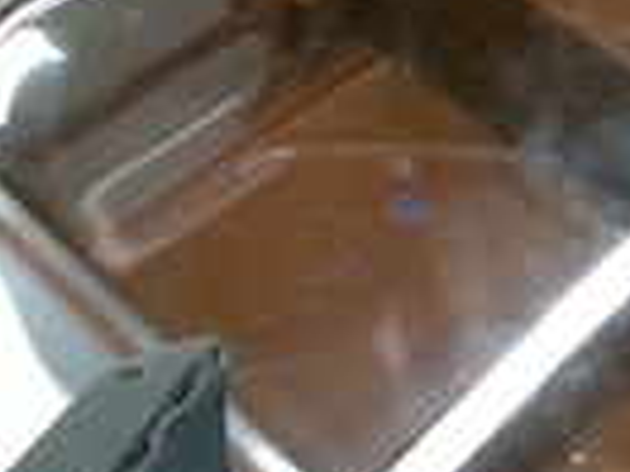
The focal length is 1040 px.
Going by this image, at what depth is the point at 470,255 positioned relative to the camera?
255 mm

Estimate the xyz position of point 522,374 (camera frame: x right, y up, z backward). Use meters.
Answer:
(0.048, -0.032, -0.233)

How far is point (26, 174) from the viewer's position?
251mm

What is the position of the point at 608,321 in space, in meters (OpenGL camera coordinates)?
(0.070, -0.020, -0.240)

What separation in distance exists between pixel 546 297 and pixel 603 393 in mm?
28

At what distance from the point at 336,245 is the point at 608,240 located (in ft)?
0.223

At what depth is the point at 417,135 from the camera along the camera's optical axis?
0.279 m

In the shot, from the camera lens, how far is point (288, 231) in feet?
0.859

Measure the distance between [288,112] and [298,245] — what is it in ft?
0.148

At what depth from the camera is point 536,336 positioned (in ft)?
0.784

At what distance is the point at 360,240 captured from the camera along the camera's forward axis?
259 mm

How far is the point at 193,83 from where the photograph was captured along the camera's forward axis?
0.906 ft

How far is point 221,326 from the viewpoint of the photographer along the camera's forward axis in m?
0.246

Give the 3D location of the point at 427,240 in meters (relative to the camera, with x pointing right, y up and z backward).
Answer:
(0.029, -0.001, -0.258)

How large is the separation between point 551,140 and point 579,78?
26mm

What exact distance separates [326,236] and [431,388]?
0.164 ft

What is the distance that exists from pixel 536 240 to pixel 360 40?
0.080m

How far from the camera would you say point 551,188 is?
26.5 centimetres
